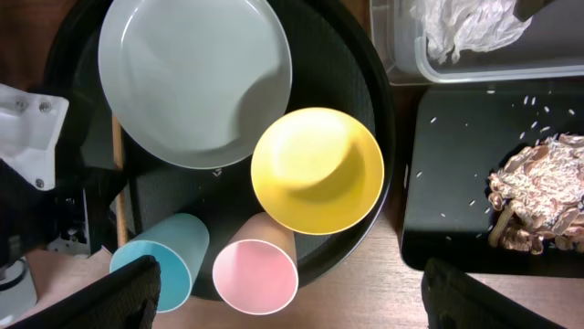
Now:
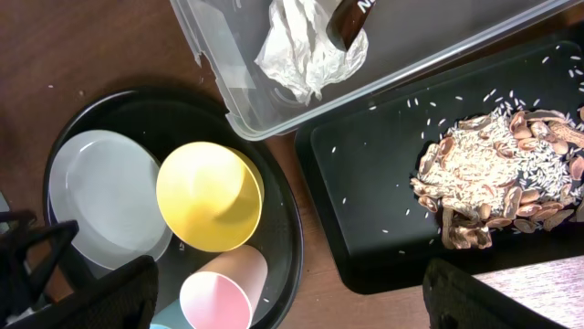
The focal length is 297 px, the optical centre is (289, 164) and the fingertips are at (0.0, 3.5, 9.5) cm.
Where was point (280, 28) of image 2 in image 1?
out of view
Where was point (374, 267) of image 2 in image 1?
[420, 245]
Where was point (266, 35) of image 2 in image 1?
out of view
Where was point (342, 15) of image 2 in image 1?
out of view
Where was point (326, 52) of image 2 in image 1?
[486, 12]
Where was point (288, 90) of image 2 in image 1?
[427, 38]
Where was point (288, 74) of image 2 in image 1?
[432, 20]
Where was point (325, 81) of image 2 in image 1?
[465, 45]
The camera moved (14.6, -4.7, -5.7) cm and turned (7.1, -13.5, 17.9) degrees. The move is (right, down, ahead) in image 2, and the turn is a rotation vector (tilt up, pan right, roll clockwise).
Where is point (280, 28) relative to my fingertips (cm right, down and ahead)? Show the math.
In image 1: out of view, so can't triangulate
Depth: about 28.9 cm
Right of the camera = (x - centre x) * depth / focal length = (280 - 289) * 28.9 / 297 = -0.9 cm
Down from the camera = (y - centre y) * depth / focal length = (28 - 164) * 28.9 / 297 = -13.2 cm
Offset = (right, down, depth) - fingertips = (-0.9, -13.2, 28.9) - (0.0, 3.5, 9.5) = (-0.9, -16.7, 19.4) cm
Between the fingers? no
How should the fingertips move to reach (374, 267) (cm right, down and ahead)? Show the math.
In image 1: (420, 245)
Lens distortion: small
With the camera's turn undone = (420, 245) rotated by (-7.1, 13.5, -17.9) degrees = (552, 236)
Parallax in x = 552 - 374 = 178 px
Pixels from centre = 552 - 289 = 263 px
Depth = (focal length * move right - pixels from centre * move ahead) / parallax = (297 * 14.6 - 263 * (-5.7)) / 178 = (4336.2 - (-1499.1)) / 178 = 5835.3 / 178 = 32.8 cm
Right of the camera = (x - centre x) * depth / focal length = (374 - 289) * 32.8 / 297 = 9.4 cm
Down from the camera = (y - centre y) * depth / focal length = (267 - 164) * 32.8 / 297 = 11.4 cm
Offset = (right, down, depth) - fingertips = (9.4, 11.4, 32.8) - (0.0, 3.5, 9.5) = (9.4, 7.9, 23.3) cm
Between the fingers? no
